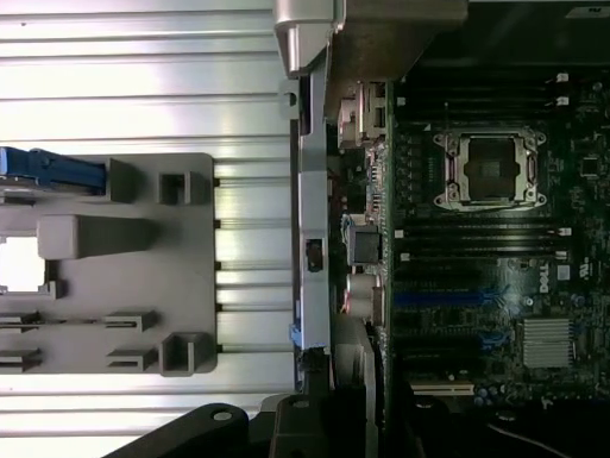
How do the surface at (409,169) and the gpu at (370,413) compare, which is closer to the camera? gpu at (370,413)
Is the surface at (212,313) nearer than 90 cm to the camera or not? yes
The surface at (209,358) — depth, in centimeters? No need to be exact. 45
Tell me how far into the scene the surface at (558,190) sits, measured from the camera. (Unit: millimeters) 414
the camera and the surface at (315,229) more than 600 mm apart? no
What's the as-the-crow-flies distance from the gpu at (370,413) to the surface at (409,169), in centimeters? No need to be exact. 33
